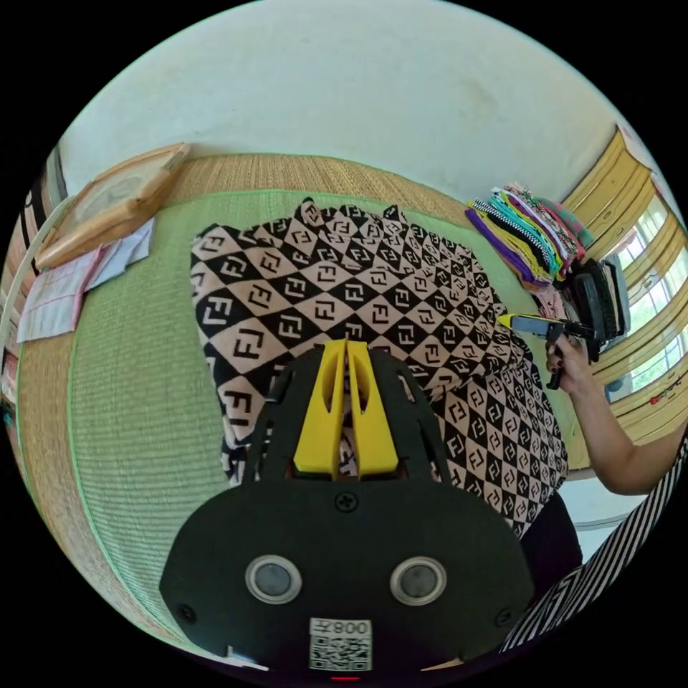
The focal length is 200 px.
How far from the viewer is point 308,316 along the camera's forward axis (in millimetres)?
216

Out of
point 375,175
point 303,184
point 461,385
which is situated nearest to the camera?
point 461,385

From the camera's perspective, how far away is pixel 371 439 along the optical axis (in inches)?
2.75

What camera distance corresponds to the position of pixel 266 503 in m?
0.045

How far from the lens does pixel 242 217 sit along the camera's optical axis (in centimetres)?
27.5

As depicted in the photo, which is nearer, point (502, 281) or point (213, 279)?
point (213, 279)

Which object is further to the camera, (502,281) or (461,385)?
(502,281)

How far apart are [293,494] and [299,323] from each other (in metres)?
0.175

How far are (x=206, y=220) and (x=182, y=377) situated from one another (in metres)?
0.270

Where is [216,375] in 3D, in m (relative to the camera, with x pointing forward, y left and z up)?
(0.145, 0.105, -0.021)

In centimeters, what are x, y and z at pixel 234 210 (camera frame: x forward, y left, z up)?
(27.7, 19.8, 24.8)

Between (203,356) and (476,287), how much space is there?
51.4cm

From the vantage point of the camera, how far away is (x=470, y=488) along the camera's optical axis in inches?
7.86

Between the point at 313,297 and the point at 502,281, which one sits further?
the point at 502,281

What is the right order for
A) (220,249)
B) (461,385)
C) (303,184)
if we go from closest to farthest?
(220,249), (461,385), (303,184)

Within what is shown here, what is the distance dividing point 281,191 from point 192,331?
0.337 meters

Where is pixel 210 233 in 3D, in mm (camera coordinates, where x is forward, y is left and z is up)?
(179, 157, 135)

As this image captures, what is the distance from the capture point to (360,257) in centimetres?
30.2

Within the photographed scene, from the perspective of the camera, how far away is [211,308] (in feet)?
0.528

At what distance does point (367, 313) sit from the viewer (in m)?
0.245

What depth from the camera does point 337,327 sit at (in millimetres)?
225

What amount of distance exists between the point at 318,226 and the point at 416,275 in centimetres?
17.9

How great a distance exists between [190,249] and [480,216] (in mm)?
940
